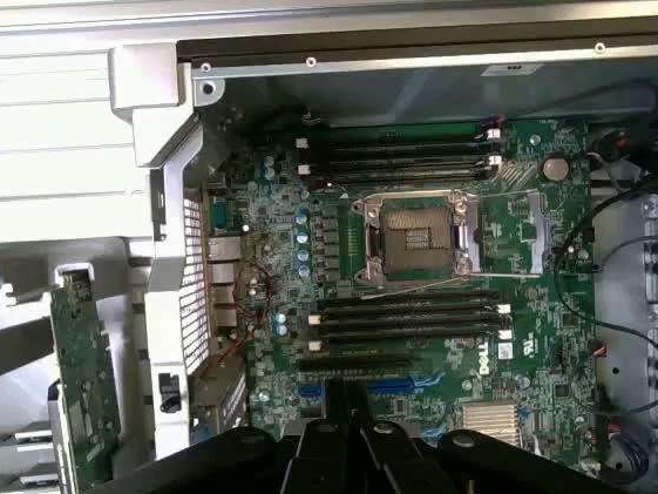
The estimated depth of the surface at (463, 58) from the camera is 22.5 centimeters.
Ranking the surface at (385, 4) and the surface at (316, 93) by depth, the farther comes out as the surface at (385, 4).
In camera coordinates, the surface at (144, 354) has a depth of 38.4 centimeters.
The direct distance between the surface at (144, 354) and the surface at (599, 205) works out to 39.3 centimeters.
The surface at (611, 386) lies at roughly 37.9 centimeters from the camera.
